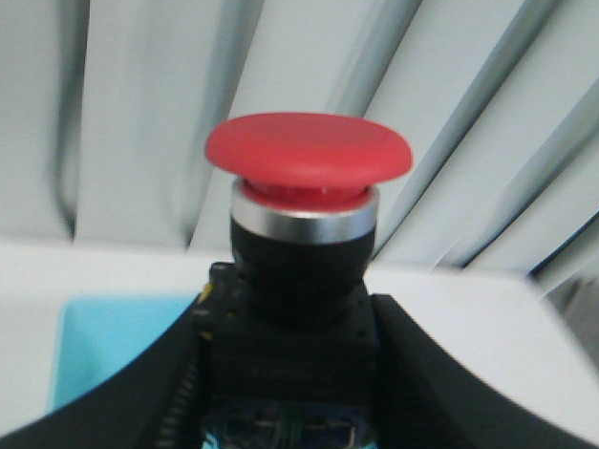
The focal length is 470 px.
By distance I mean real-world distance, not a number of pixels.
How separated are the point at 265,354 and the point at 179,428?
0.020m

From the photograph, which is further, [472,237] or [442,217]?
[472,237]

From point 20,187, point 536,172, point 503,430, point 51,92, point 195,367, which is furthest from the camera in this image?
point 536,172

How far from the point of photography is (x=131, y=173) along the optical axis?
42.2 cm

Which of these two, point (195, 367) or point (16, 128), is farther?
point (16, 128)

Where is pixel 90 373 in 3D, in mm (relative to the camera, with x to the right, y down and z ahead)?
(-182, 129, 415)

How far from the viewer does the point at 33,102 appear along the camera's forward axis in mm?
360

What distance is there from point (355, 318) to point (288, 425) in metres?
0.025

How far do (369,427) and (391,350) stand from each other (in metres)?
0.017

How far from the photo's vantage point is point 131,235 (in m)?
0.501

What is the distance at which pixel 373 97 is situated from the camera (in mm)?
424

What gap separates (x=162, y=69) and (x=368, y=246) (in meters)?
0.317

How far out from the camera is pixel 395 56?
39.2 cm

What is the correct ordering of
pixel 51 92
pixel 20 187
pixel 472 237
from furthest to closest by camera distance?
pixel 472 237
pixel 20 187
pixel 51 92

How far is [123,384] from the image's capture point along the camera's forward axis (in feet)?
0.239

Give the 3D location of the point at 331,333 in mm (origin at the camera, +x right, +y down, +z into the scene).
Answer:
(6, 20, 88)

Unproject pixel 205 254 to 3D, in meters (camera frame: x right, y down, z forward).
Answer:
(-0.110, 0.035, 0.550)

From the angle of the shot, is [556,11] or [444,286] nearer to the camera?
[556,11]

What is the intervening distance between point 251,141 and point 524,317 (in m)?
0.685

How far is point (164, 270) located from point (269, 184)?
1.541 ft

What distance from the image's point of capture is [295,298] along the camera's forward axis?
0.285 ft

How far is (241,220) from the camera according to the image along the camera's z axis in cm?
8.7

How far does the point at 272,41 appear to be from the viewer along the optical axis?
35.0cm
